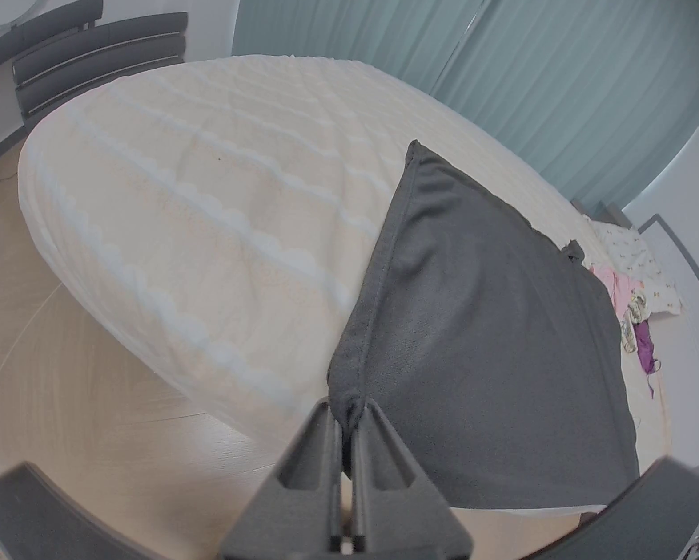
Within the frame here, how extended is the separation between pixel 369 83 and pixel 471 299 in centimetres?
78.6

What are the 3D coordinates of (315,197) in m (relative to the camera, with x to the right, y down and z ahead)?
(-0.031, -0.074, 0.199)

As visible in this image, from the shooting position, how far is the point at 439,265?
0.652 ft

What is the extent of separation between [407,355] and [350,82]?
739 mm

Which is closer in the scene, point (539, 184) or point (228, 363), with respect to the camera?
point (228, 363)

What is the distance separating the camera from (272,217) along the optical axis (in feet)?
0.558

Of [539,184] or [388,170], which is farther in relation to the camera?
[539,184]

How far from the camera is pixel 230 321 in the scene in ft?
0.406

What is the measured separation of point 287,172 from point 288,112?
16.8 centimetres

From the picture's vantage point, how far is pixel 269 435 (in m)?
0.126

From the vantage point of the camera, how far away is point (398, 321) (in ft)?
0.524

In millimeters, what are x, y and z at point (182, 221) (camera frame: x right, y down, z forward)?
(-119, -42, 140)

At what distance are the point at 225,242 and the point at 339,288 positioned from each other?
8.4 cm

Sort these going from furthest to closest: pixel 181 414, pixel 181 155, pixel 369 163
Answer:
1. pixel 181 414
2. pixel 369 163
3. pixel 181 155

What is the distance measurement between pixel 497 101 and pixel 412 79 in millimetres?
551

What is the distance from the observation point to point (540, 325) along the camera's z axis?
0.723 feet

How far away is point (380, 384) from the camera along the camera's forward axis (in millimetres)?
135

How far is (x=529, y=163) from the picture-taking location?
1.231 metres

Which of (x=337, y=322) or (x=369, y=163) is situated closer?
(x=337, y=322)

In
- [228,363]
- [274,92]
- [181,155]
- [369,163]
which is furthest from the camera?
[274,92]

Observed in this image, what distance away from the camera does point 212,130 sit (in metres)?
0.208

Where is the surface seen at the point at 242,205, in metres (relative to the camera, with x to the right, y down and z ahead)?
(-0.083, -0.058, 0.165)

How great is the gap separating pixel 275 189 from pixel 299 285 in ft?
0.317
